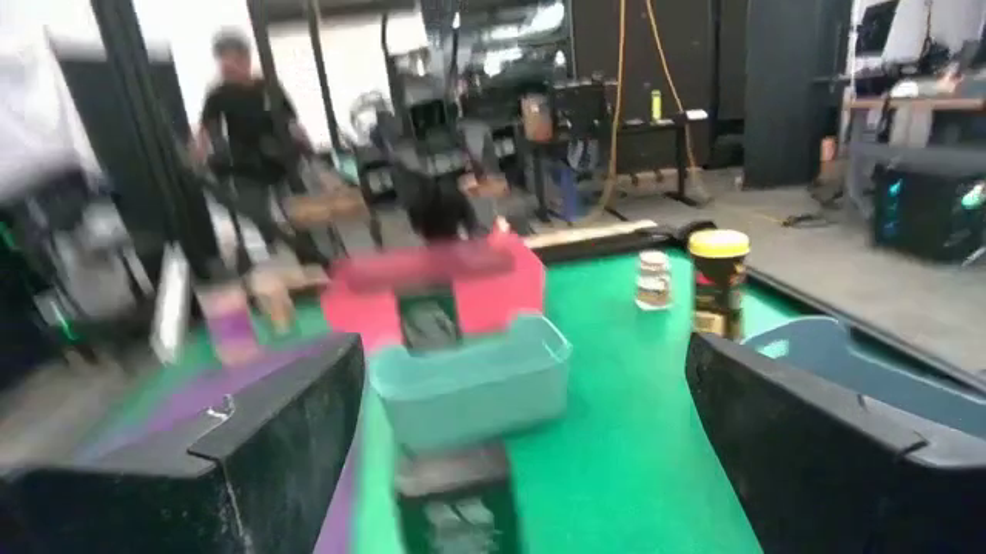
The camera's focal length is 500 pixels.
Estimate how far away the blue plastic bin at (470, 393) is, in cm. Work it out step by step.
True size ≈ 13.9 cm
Edge pixels: (385, 406), (567, 362)
Size in the image = √((567 - 385)² + (406 - 362)²) = 187 px
Depth = focal length × true size / size in the image = 500 × 13.9 / 187 = 37.2 cm
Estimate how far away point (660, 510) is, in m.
0.307
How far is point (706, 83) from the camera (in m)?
4.055
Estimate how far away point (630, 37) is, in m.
3.842
